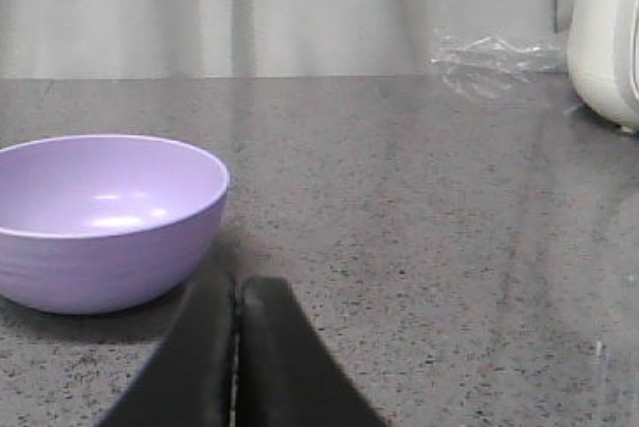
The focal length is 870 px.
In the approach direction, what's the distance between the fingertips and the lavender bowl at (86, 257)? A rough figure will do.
21cm
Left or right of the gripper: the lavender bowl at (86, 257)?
left
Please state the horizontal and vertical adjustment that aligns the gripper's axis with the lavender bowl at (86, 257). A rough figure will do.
6cm left / 11cm down
